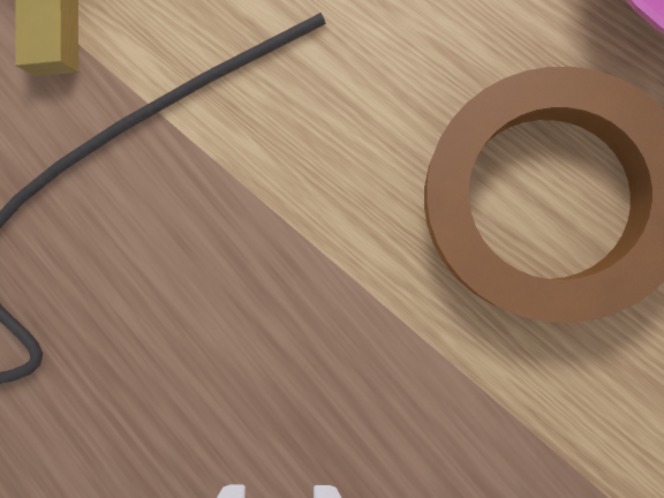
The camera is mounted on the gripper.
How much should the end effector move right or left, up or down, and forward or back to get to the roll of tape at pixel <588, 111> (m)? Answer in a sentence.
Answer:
For the tool tip to get to the roll of tape, move it 0.134 m to the right, 0.064 m up and 0.147 m forward.
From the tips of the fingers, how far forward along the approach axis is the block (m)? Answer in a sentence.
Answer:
The fingertips would draw even with the block after a forward move of 0.217 m.
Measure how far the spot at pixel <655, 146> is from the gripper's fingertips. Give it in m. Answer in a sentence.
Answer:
The Euclidean distance from the gripper fingertips to the spot at pixel <655, 146> is 0.216 m.
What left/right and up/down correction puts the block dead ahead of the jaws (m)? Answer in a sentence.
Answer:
The in-plane displacement between the gripper axis and the block amounts to 0.122 m to the left and 0.096 m up.
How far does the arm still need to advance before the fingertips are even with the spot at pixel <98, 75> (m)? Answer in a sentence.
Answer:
To be level with the spot at pixel <98, 75>, the gripper must still advance 0.221 m.
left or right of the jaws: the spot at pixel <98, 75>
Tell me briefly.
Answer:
The spot at pixel <98, 75> lies to the gripper's left.
